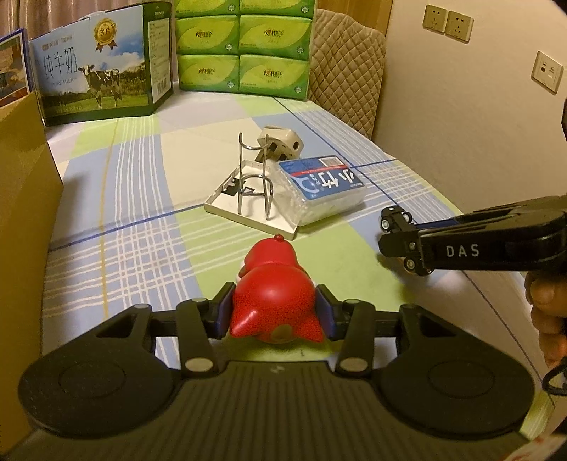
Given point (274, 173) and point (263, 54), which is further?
point (263, 54)

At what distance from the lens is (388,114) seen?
0.831 meters

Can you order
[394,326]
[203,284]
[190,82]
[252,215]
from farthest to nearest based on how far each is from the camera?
[190,82] → [252,215] → [203,284] → [394,326]

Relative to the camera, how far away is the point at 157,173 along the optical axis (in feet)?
0.903

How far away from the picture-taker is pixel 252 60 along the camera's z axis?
42.0 centimetres

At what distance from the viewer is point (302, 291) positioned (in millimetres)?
126

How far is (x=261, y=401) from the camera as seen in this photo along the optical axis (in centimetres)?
4.8

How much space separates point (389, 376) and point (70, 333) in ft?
0.664

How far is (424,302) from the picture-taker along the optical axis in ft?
0.616

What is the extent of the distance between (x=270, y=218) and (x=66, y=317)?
0.646 ft

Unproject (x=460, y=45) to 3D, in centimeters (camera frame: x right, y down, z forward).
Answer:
(52.4, -51.4, 48.6)

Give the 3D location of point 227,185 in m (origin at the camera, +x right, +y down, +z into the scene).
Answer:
(-0.051, -0.040, 0.267)

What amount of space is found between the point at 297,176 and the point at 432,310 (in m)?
0.160

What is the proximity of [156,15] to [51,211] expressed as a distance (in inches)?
13.50

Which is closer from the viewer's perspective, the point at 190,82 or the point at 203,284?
the point at 203,284

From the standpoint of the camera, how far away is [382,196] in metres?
0.284

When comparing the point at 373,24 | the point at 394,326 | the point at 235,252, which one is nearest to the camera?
the point at 394,326

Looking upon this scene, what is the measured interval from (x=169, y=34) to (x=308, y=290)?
0.505 m

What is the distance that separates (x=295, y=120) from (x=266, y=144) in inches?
5.70

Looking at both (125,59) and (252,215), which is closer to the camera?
(252,215)

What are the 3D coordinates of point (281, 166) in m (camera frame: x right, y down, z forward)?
(0.004, -0.049, 0.223)

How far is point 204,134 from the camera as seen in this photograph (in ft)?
1.135

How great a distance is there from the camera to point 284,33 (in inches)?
14.82
